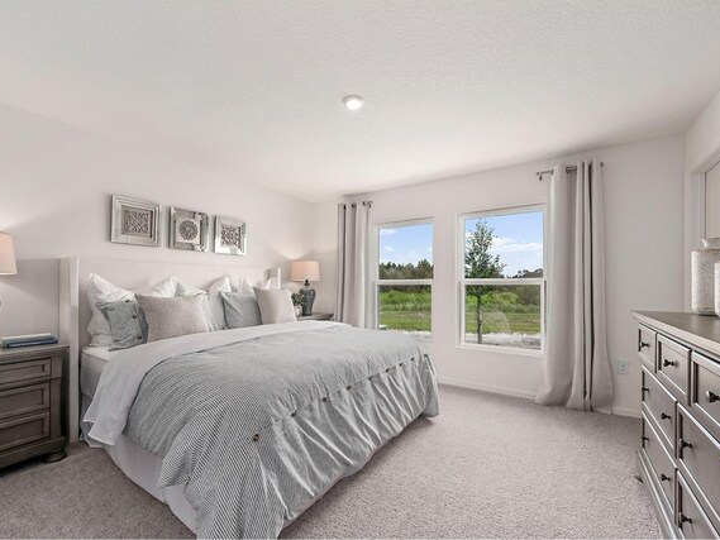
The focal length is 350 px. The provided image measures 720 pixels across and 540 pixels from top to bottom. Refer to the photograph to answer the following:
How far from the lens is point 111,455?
2.10 m

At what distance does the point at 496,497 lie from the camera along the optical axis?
75.0 inches

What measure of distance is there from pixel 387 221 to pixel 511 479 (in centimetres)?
312

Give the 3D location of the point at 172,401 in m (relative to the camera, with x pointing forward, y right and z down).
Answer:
(1.61, -0.88, 0.61)

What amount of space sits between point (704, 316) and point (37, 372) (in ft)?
11.8

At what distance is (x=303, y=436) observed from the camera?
165 cm

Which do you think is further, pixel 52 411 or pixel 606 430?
pixel 606 430

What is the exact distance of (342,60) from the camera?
1926 millimetres

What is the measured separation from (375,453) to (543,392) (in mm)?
1904

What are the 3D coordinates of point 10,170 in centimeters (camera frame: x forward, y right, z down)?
(237, -245, -70)

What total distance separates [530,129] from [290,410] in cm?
271

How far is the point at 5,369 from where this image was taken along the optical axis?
1971mm

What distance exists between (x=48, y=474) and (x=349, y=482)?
1.75 metres

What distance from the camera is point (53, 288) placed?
8.40 feet

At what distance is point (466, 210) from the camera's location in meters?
3.98

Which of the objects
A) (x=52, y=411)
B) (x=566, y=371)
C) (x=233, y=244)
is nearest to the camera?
(x=52, y=411)

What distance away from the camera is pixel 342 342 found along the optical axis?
8.04 feet

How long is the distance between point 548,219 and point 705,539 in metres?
2.86

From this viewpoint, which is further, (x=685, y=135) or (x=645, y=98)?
(x=685, y=135)

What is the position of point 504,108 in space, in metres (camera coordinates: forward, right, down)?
(2.49, 0.99, -1.12)

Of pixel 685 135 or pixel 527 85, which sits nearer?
pixel 527 85

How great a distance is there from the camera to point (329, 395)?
1876 mm

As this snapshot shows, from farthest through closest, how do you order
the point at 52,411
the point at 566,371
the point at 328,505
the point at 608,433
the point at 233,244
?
the point at 233,244, the point at 566,371, the point at 608,433, the point at 52,411, the point at 328,505
